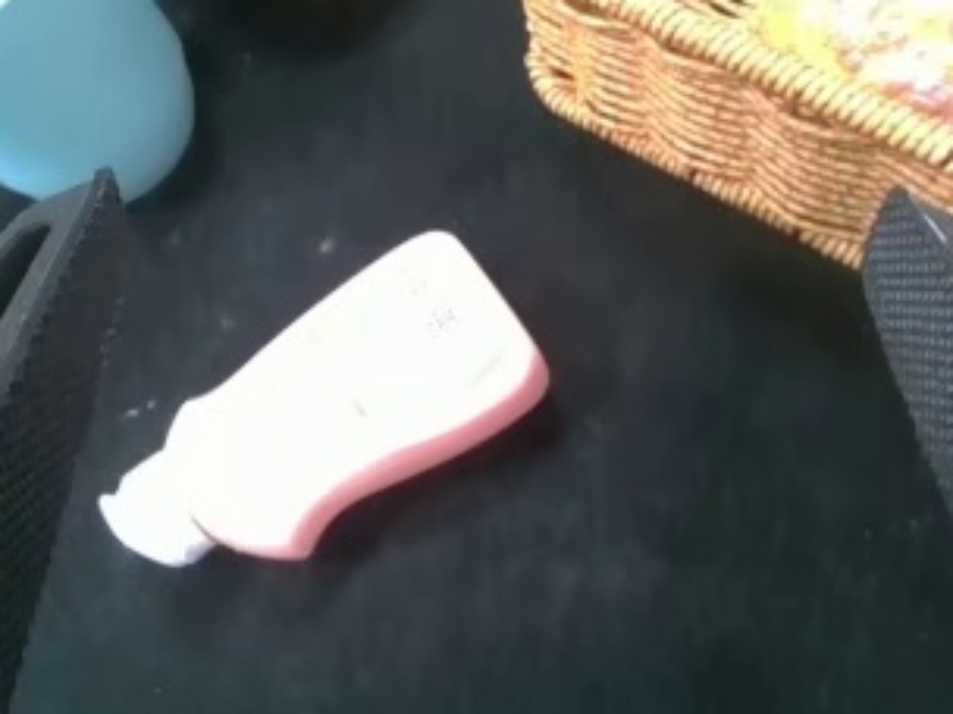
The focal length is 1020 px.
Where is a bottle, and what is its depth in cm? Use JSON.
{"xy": [349, 399], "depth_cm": 25.0}
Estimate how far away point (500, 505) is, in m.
0.26
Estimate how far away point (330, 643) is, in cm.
25.0
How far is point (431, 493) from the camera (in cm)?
26.1
